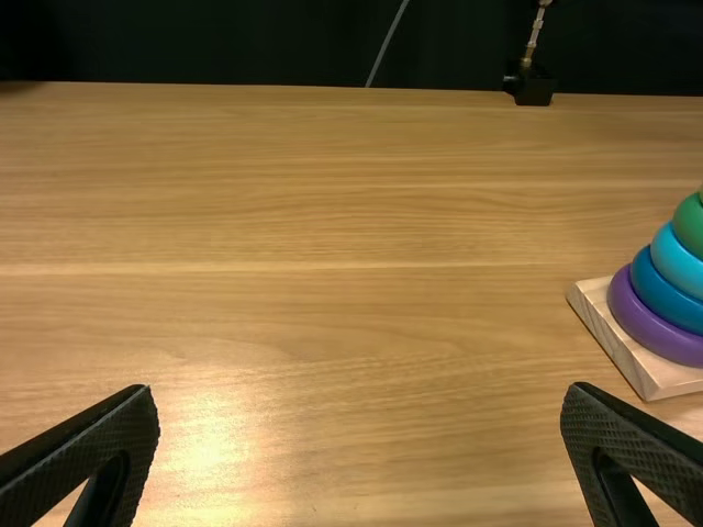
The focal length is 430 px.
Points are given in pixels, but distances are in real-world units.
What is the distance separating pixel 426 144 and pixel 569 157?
15.3cm

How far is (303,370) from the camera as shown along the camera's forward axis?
0.246m

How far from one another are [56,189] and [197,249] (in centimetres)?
15.9

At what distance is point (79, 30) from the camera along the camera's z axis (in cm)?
51.4

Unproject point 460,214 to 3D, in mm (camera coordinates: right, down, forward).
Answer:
(91, -40, 369)

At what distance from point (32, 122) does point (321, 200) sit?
1.130ft

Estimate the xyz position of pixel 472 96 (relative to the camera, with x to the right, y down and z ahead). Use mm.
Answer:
(158, -223, 576)

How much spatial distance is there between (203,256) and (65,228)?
117mm

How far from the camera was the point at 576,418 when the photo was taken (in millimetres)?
77

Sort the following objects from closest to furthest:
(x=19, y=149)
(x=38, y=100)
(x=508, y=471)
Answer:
(x=508, y=471)
(x=19, y=149)
(x=38, y=100)

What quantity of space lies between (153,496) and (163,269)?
0.156m

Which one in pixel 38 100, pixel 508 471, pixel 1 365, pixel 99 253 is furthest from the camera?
pixel 38 100

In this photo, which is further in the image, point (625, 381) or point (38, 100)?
point (38, 100)

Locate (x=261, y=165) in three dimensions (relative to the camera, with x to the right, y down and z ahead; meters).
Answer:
(-0.090, -0.093, 0.416)

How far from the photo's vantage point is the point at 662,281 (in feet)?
0.749

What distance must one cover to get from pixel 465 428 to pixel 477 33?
51.3 centimetres

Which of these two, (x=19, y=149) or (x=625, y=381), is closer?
(x=625, y=381)

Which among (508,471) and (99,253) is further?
(99,253)

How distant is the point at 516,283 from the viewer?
0.309 metres

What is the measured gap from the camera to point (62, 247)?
12.35 inches

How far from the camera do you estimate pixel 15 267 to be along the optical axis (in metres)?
0.297

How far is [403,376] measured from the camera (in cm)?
24.7

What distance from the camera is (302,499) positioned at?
0.639 ft
